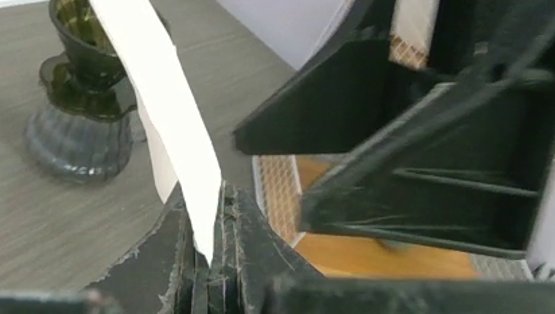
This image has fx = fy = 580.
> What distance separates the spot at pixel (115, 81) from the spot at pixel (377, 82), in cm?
29.3 cm.
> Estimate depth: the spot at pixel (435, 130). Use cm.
19.9 cm.
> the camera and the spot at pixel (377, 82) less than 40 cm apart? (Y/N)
Y.
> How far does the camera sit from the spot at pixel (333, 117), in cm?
29.5 cm.
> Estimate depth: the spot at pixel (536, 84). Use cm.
19.9 cm.
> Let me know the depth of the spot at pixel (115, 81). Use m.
0.513 m.
